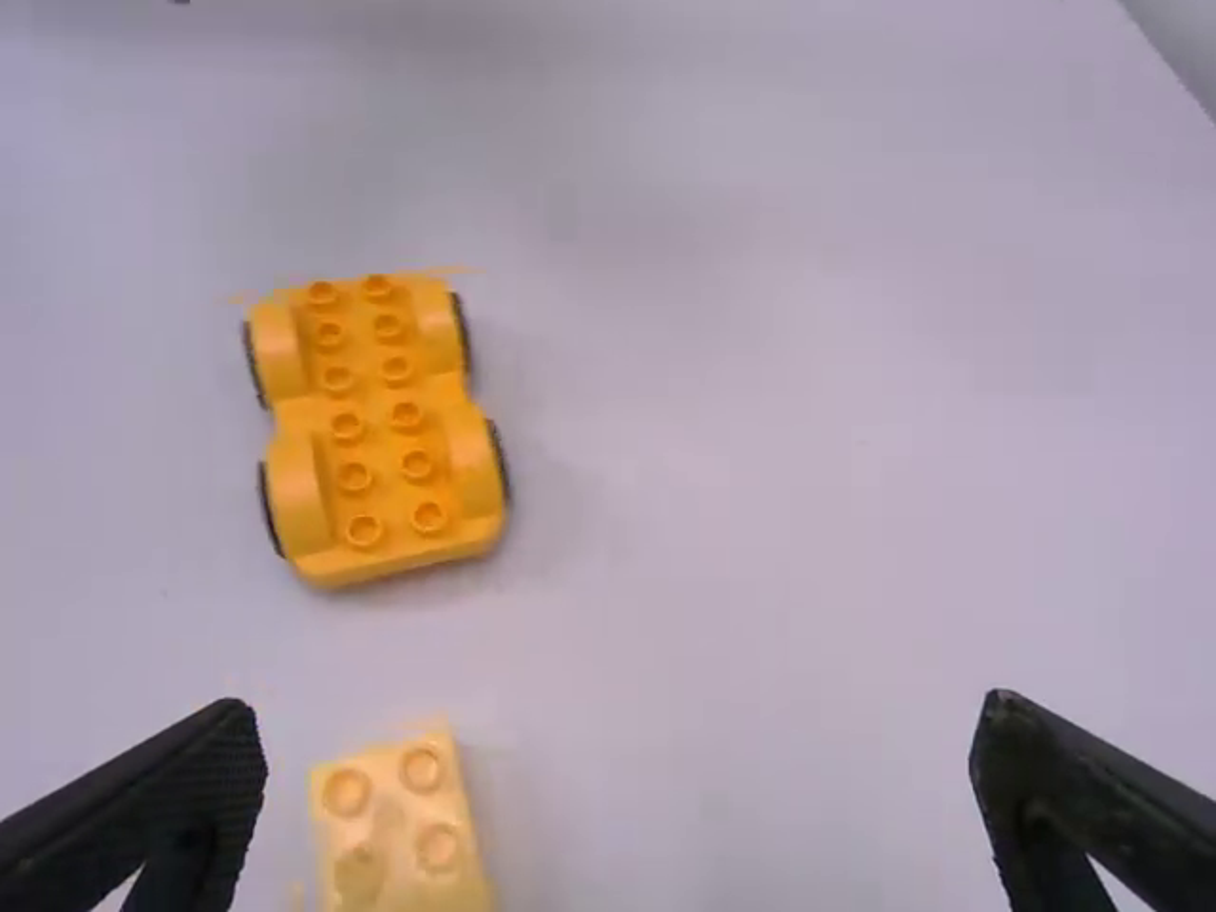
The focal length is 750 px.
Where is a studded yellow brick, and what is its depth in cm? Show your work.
Location: (390, 806)
Edges: (319, 836), (470, 820)
Size in pixels = √((470 − 319)² + (836 − 820)²) = 152 px
Actual size ≈ 3.1 cm
Depth = focal length × actual size / size in pixels = 750 × 3.1 / 152 = 15.3 cm
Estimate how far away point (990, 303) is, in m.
0.297
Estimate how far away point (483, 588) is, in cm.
20.8
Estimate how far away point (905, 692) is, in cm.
20.9
